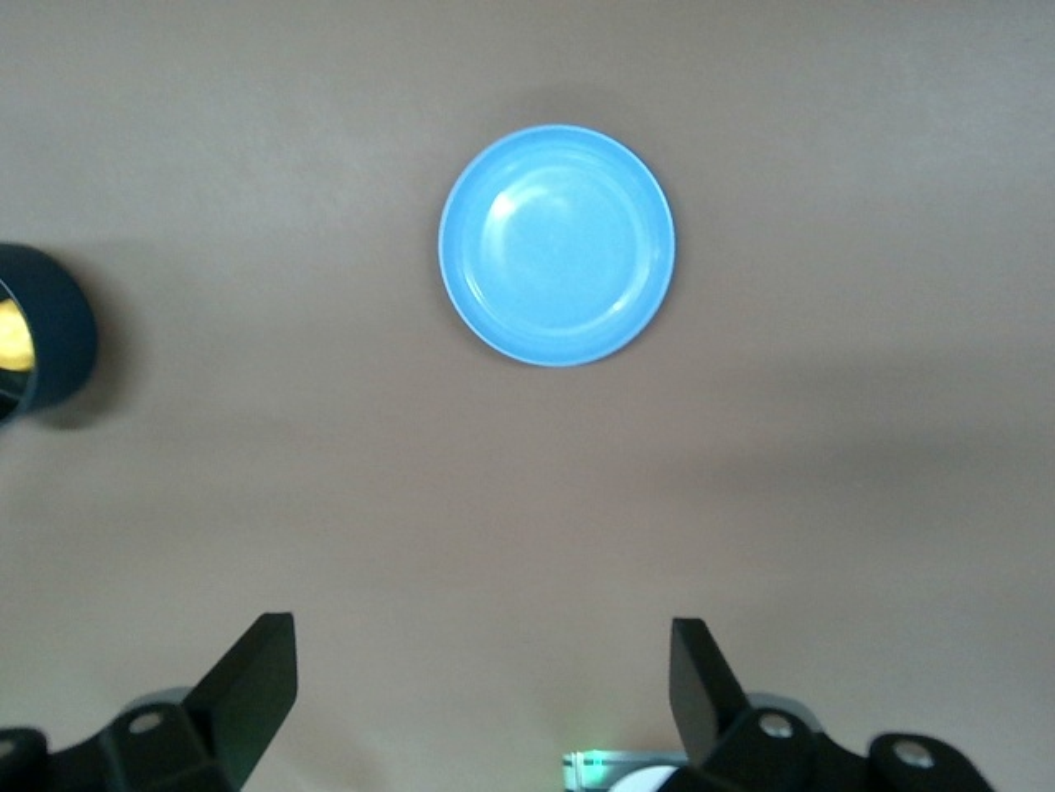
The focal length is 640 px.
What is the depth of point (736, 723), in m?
0.109
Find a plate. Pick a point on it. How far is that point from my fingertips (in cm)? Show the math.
Where the fingertips would meet: at (489, 631), depth ≈ 16.4 cm
Plate: at (557, 223), depth ≈ 55.2 cm
Ahead = object depth - fingertip depth = 55.2 - 16.4 = 38.8 cm
Right of the fingertips ≈ 3.4 cm
Down from the fingertips ≈ -21.1 cm
Distance = sqrt(ahead^2 + right^2 + down^2) = sqrt(38.8^2 + 3.4^2 + (-21.1)^2) = 44.3 cm
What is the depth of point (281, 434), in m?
0.622
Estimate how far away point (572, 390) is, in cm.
59.2
